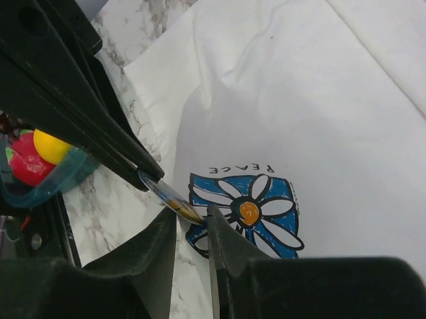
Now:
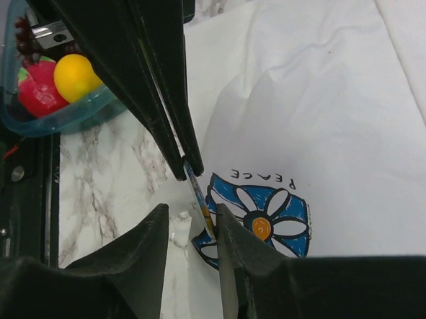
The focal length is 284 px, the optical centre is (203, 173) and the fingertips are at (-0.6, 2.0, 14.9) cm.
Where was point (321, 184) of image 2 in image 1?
[298, 163]
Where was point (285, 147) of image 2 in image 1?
[256, 140]
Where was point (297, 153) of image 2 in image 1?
[267, 141]
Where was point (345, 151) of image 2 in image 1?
[313, 126]
